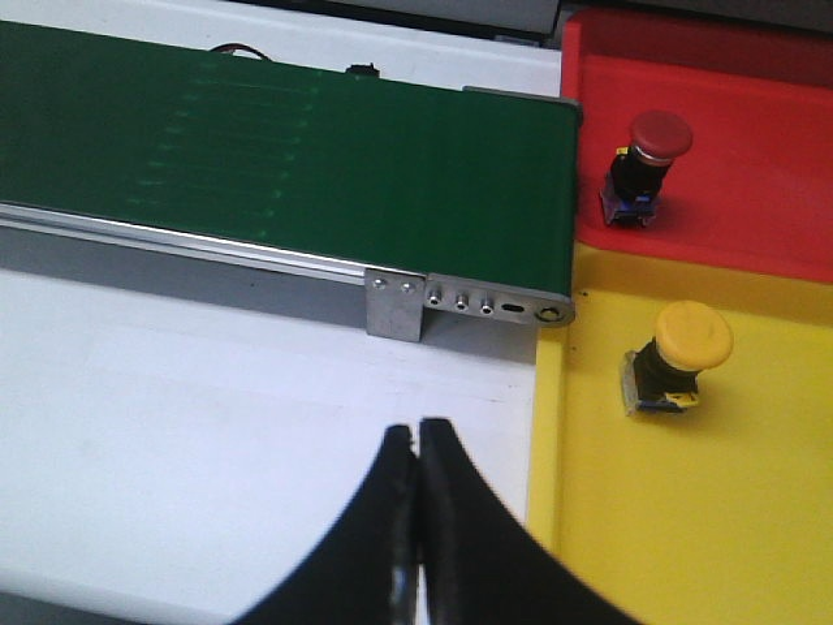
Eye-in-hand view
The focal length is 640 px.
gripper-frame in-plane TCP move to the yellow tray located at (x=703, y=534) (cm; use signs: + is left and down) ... [-14.8, 16.4]
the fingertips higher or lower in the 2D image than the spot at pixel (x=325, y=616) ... higher
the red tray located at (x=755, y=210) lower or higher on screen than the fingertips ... higher
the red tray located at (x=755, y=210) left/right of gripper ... right
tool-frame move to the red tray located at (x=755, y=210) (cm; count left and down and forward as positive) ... [-24.1, 3.3, 36.1]
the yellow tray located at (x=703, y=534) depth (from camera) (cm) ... 33.9
